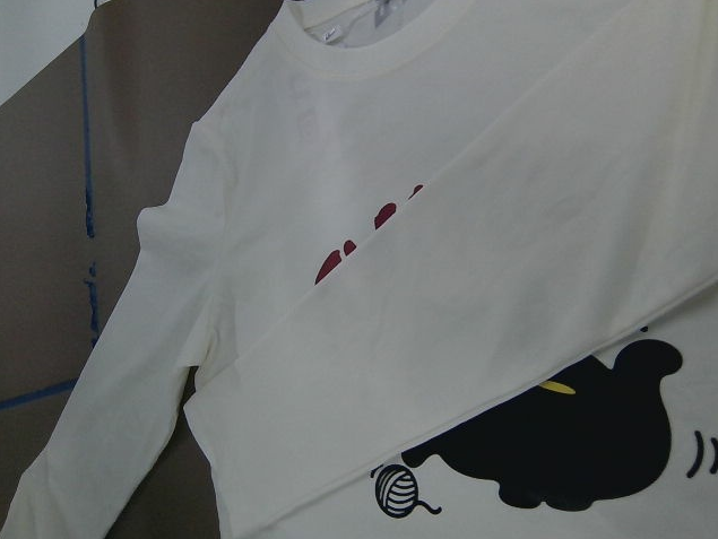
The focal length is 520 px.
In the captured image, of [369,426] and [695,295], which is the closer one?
[695,295]

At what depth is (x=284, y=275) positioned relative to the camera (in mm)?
401

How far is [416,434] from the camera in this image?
32.6 cm

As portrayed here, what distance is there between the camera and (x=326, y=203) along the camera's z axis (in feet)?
1.27

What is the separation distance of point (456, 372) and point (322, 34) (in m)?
0.28

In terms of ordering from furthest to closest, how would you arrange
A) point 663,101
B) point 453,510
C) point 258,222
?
1. point 258,222
2. point 453,510
3. point 663,101

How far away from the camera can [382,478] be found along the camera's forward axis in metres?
0.34

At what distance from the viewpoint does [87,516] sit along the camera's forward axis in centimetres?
49.5

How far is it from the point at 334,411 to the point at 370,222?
13.4 centimetres

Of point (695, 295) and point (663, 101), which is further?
point (663, 101)

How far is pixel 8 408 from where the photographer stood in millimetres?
597

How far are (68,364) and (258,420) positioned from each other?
27.0 cm

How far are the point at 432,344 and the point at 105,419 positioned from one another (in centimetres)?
34.7

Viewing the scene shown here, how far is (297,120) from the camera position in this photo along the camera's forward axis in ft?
1.36

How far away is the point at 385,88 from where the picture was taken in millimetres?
373

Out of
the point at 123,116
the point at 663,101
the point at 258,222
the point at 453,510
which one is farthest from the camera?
the point at 123,116

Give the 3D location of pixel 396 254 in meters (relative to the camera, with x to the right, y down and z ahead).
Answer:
(0.025, -0.010, 0.350)

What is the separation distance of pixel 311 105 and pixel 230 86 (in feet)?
0.33

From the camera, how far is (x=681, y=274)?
258 mm

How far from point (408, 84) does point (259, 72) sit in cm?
15.0

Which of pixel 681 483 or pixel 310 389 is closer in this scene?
pixel 681 483

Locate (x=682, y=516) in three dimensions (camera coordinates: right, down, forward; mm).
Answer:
(154, 118, 247)

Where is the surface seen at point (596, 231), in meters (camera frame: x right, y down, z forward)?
(0.129, -0.021, 0.283)
